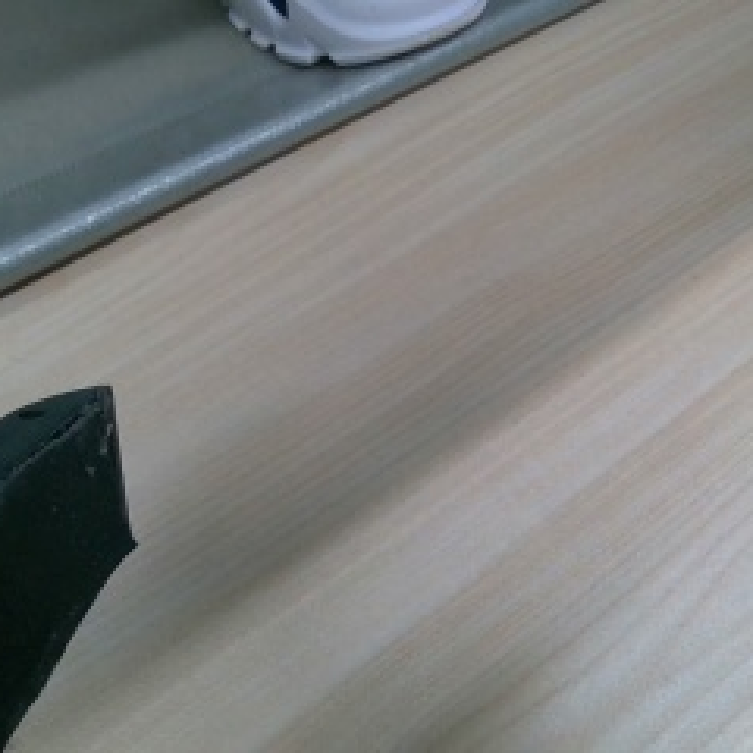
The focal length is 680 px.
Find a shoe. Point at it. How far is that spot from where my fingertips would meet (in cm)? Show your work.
Where the fingertips would meet: pixel (450, 422), depth ≈ 11.4 cm
Shoe: pixel (352, 32), depth ≈ 20.8 cm
Ahead = object depth − fingertip depth = 20.8 − 11.4 = 9.4 cm
Right of the fingertips ≈ -2.2 cm
Down from the fingertips ≈ -11.3 cm
Total distance = √(ahead² + right² + down²) = √(9.4² + (-2.2)² + (-11.3)²) = 14.9 cm
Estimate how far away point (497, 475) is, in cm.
16.3
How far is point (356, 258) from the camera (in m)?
0.192
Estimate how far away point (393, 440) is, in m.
0.166
